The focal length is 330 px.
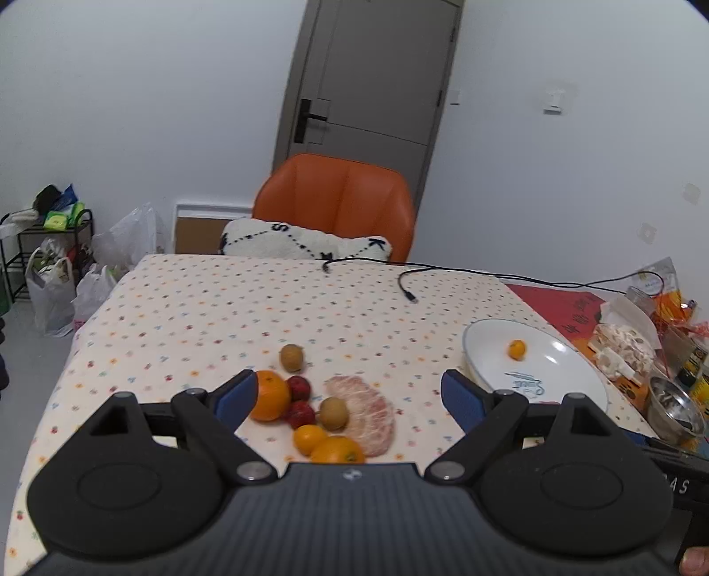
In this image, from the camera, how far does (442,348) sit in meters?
0.404

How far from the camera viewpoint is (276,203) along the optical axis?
0.921 m

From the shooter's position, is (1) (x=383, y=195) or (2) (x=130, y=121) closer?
(1) (x=383, y=195)

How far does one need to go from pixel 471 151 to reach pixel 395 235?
887 millimetres

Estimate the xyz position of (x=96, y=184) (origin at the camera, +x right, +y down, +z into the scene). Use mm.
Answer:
(-1349, -592, 1277)

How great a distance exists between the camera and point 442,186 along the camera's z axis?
5.512 feet

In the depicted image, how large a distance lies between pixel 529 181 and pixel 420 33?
3.604ft

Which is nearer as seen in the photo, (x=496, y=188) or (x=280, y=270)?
(x=280, y=270)

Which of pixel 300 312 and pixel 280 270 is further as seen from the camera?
pixel 280 270

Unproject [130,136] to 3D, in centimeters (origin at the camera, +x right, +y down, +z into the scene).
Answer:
(-112.2, -80.9, 123.8)

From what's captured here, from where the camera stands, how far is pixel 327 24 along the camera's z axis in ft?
4.102

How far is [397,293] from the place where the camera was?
0.523 meters

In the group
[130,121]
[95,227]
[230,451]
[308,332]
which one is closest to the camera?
[230,451]

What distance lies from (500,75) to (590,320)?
4.084 feet

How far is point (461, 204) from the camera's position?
1537mm

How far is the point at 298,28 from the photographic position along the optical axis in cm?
123.4

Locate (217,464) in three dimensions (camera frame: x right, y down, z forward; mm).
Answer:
(-31, 38, 64)

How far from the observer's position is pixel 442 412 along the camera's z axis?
30.2 cm

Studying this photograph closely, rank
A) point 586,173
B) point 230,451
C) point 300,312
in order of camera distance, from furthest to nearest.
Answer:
point 586,173 → point 300,312 → point 230,451

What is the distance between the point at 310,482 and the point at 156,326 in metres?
0.340

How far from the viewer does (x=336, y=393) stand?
0.290 m

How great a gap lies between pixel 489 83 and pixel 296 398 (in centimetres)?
166.0

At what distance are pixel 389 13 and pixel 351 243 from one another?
1.450 m
